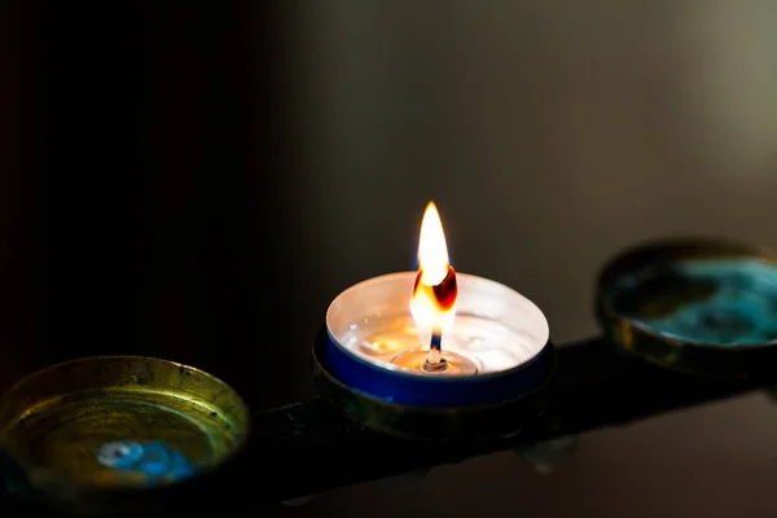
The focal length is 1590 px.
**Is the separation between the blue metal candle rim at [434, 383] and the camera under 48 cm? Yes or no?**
Yes

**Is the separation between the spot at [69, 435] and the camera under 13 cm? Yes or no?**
No

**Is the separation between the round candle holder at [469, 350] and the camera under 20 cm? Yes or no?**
No

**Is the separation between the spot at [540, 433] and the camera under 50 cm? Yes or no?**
Yes

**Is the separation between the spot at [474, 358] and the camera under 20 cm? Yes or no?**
No

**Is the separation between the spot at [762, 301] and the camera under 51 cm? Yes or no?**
Yes

